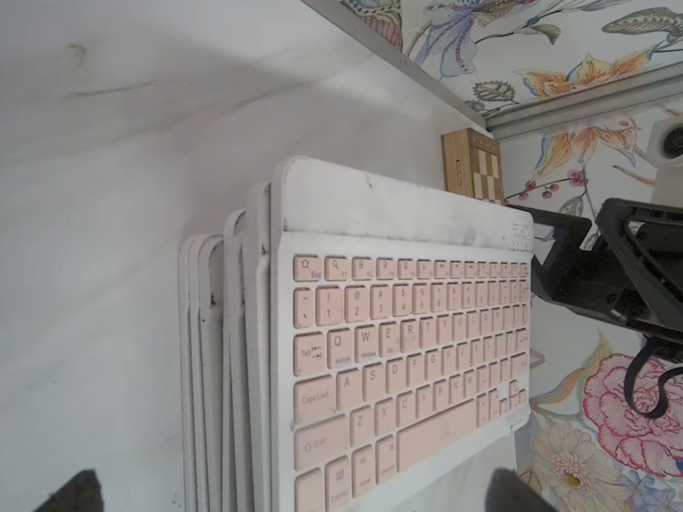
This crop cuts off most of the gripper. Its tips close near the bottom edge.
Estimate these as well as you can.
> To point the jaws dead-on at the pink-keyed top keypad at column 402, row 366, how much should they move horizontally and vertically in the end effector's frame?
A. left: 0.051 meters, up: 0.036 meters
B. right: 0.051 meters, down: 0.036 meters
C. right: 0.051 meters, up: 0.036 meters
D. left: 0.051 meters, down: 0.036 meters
B
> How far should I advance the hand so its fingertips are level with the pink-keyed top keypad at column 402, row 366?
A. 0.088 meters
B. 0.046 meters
A
